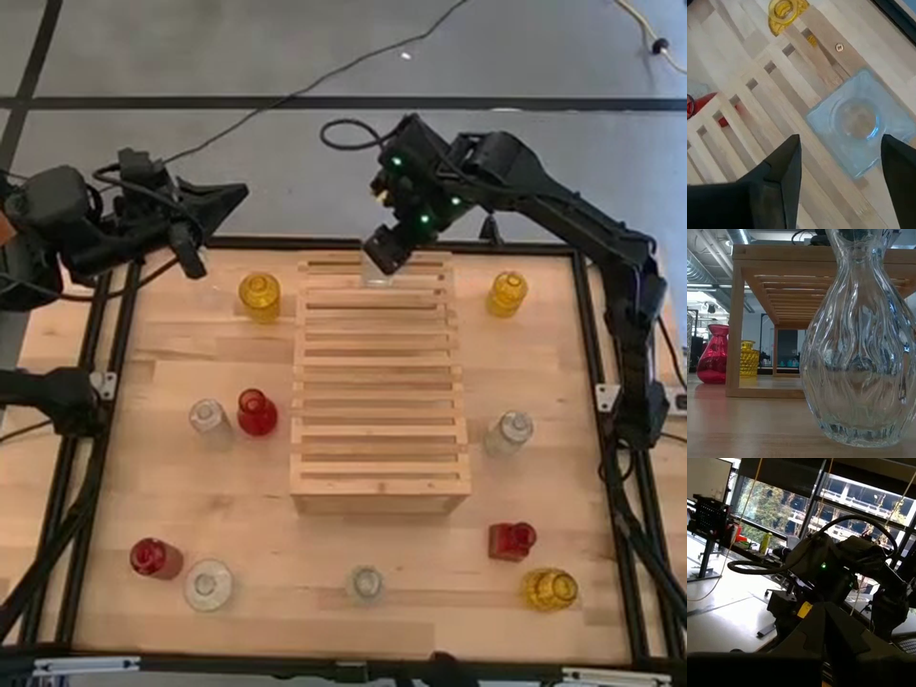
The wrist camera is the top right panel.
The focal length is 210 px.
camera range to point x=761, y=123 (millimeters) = 229
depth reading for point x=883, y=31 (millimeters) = 352
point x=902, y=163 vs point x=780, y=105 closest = point x=902, y=163
